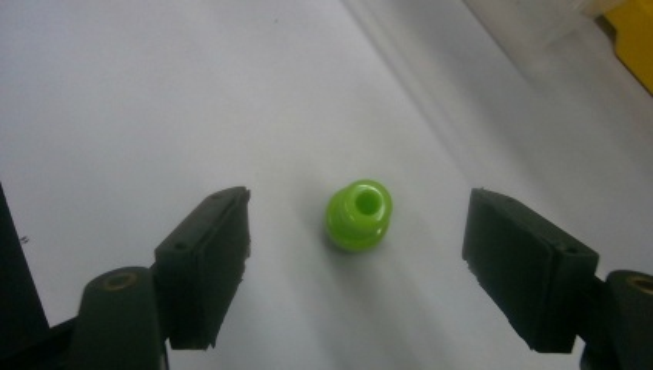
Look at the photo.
The distance between the lens and the small green flanged plug at 358,213 is 11 centimetres.
The distance between the lens and the surface at 565,236 is 7 centimetres.
The distance between the lens and the surface at 26,256 is 14 centimetres.
The distance between the lens and the surface at 262,235 is 14 centimetres.
The distance between the lens and the surface at 488,93 is 17 centimetres.
The distance between the lens and the surface at 83,28 is 16 centimetres.
